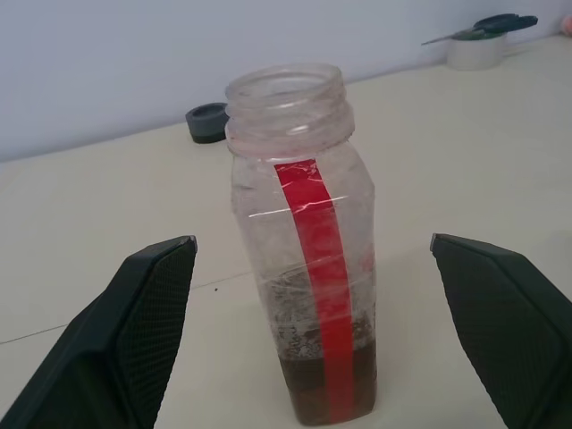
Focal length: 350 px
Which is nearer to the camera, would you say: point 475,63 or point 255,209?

Should be point 255,209.

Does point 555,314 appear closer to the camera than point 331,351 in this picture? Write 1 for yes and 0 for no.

1

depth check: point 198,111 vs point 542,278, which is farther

It would be point 198,111.

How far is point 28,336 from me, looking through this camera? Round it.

26 cm, roughly.

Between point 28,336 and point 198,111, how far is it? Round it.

Around 37 cm.

